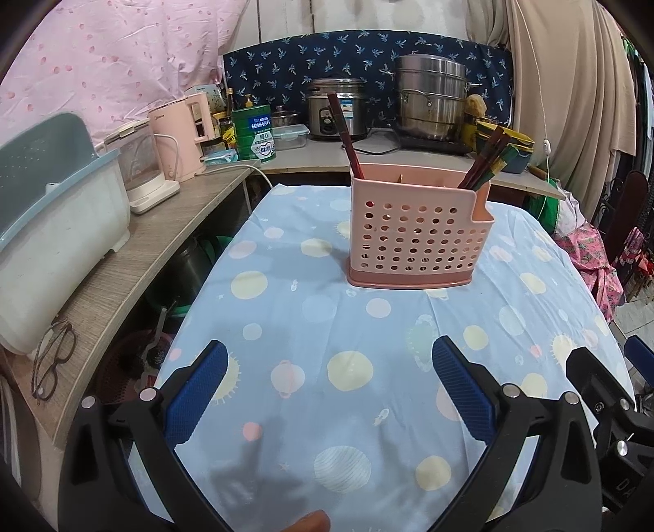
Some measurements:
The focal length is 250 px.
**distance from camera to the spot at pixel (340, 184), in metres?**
0.712 m

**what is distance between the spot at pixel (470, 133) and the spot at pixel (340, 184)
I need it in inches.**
25.7 in

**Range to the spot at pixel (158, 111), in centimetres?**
46.5 cm

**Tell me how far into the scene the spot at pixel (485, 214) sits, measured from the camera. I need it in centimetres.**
27.9 cm

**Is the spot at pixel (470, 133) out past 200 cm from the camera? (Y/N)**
N

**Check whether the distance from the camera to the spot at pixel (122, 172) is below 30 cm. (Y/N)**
N

